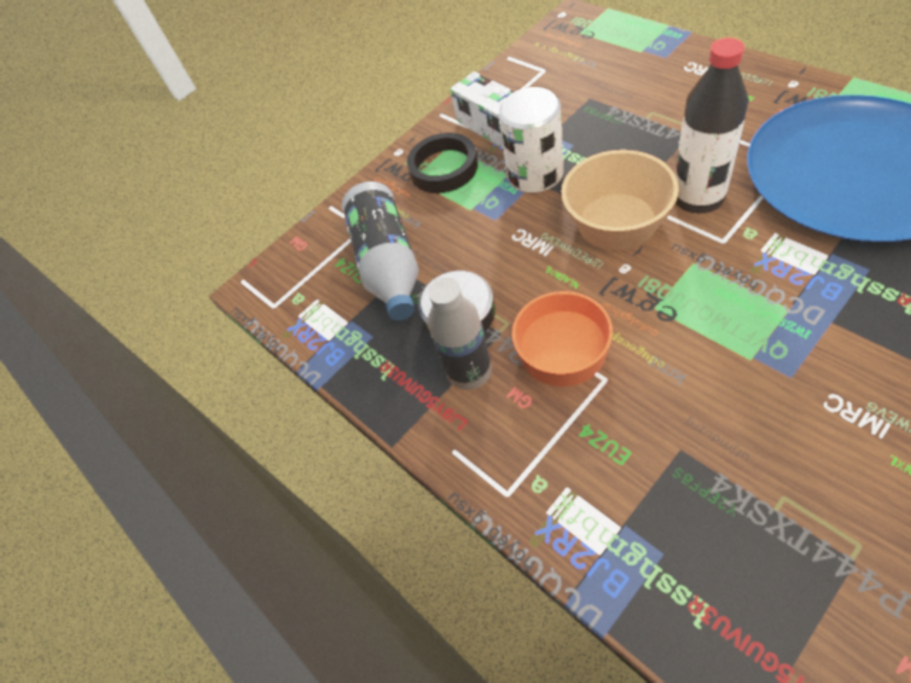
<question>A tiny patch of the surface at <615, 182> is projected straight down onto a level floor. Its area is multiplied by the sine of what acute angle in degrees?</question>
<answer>20</answer>
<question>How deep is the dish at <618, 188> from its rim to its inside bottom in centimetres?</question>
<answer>5</answer>
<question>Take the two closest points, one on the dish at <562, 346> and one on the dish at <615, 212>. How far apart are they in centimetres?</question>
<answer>8</answer>
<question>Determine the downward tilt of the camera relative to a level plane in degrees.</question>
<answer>55</answer>
